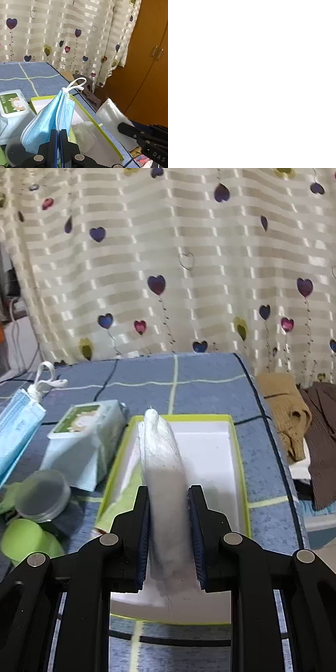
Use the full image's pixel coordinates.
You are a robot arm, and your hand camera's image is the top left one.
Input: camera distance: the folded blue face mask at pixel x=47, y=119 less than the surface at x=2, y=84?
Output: yes
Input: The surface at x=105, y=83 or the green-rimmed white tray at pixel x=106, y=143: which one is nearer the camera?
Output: the green-rimmed white tray at pixel x=106, y=143
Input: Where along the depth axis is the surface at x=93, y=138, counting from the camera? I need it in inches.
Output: 11.8 in
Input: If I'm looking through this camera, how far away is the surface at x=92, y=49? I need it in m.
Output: 0.968 m
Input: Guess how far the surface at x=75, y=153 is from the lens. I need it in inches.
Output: 3.1 in
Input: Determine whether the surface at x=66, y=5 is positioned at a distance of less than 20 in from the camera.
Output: no
